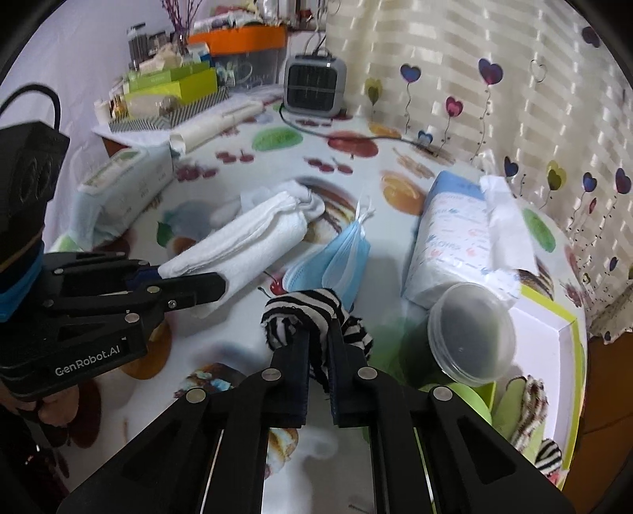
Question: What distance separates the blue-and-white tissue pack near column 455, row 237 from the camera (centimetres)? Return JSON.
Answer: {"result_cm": 15.5}

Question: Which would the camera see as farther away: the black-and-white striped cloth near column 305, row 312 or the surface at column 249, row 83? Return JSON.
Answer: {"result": "surface at column 249, row 83"}

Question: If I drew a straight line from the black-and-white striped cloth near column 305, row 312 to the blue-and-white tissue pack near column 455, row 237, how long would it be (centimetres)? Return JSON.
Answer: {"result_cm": 12.1}

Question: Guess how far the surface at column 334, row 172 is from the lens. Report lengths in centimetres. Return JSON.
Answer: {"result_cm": 30.2}

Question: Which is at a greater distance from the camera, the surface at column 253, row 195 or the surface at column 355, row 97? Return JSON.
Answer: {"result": "surface at column 355, row 97"}

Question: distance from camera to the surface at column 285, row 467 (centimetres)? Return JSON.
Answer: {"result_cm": 11.8}

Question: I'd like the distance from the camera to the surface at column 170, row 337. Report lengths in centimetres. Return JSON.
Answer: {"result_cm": 16.4}

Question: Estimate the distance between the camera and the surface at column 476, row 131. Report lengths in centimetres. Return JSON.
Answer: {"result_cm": 41.7}

